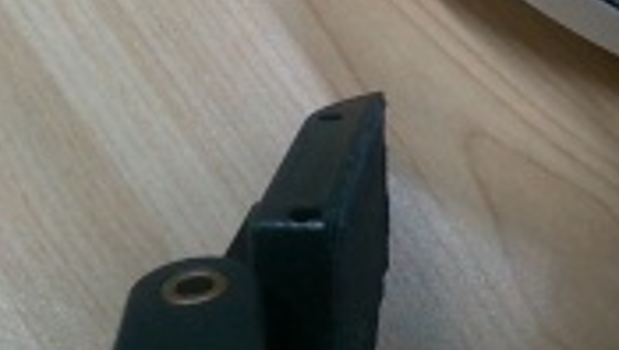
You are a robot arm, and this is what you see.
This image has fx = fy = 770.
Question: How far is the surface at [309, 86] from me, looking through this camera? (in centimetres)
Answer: The surface at [309, 86] lies at roughly 12.3 centimetres from the camera.

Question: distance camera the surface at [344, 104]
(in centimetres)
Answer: Along the camera's viewing axis, the surface at [344, 104] is 9.5 centimetres out.

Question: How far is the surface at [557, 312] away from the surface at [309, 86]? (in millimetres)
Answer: The distance of the surface at [557, 312] from the surface at [309, 86] is about 51 millimetres.

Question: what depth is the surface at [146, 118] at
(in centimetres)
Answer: In this image, the depth of the surface at [146, 118] is roughly 11.8 centimetres.

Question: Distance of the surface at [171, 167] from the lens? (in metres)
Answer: The range from the camera to the surface at [171, 167] is 0.115 metres.

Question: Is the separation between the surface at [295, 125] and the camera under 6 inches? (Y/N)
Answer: Y

